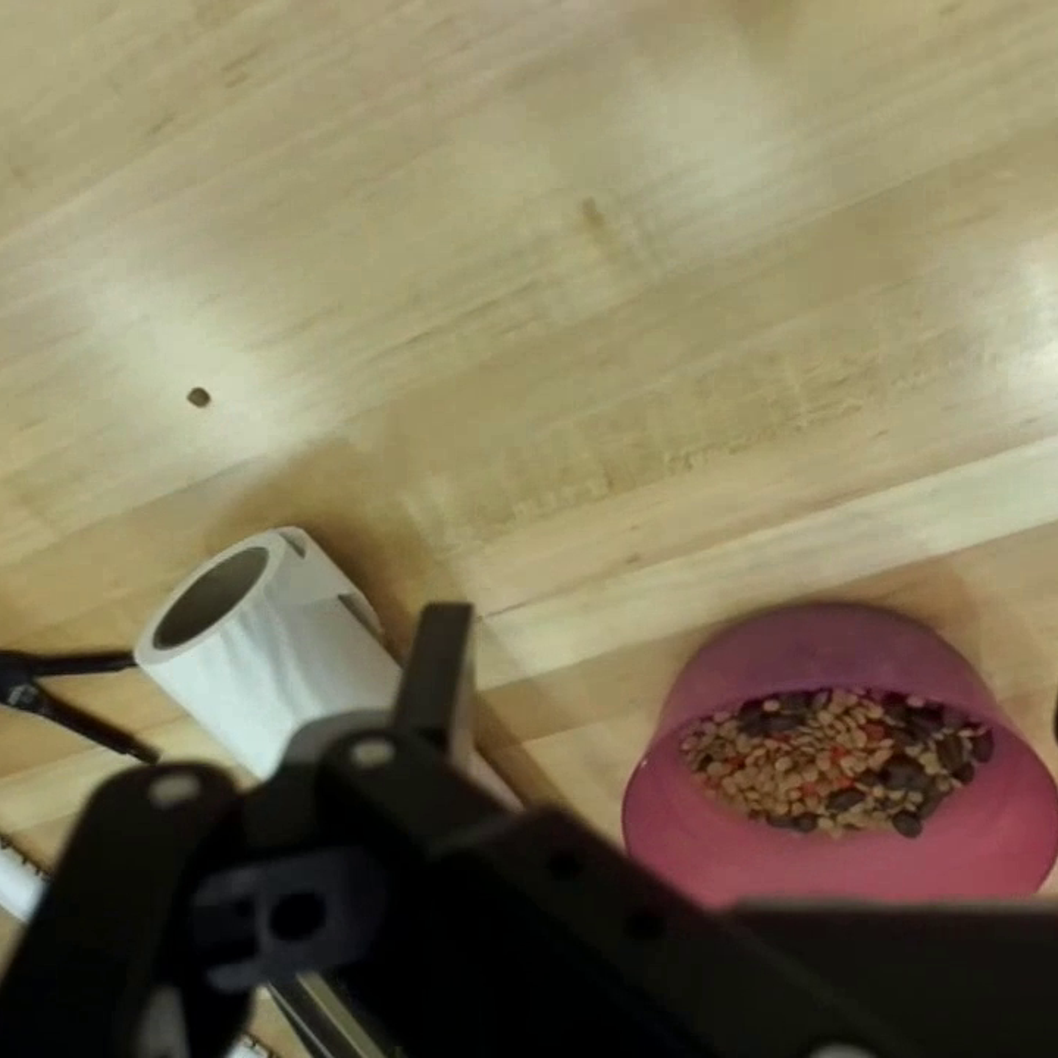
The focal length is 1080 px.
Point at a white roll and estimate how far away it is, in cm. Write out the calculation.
Position in the image: (279, 634)
Endpoints: (199, 723), (353, 584)
Apparent size = √((353 - 199)² + (723 - 584)²) = 207 px
Physical size ≈ 5.5 cm
Depth = focal length × physical size / apparent size = 1080 × 5.5 / 207 = 28.7 cm
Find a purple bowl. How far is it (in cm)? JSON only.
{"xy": [838, 867], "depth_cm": 34.2}
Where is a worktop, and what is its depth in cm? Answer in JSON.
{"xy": [661, 338], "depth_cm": 26.9}
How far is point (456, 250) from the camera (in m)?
0.26
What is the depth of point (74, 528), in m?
0.33
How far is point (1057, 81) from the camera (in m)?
0.22
